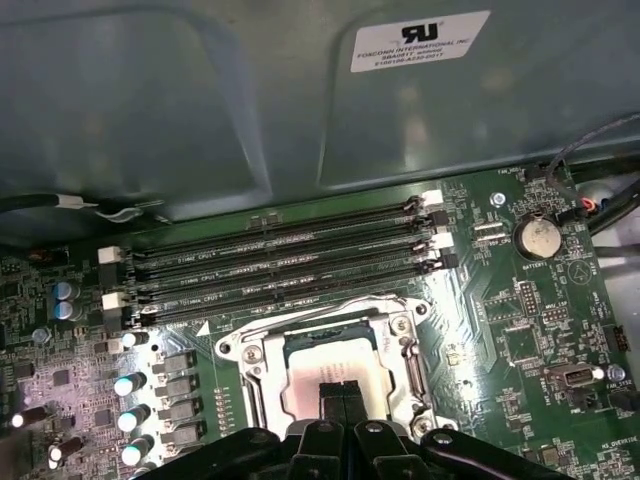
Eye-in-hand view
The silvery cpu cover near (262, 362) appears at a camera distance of 18 centimeters.
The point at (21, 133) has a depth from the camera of 10 centimeters.
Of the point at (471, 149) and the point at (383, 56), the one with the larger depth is the point at (471, 149).
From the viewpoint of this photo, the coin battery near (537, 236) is 19 centimeters away.
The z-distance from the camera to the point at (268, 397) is 18 centimeters.
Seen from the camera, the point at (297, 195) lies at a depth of 19 centimeters.
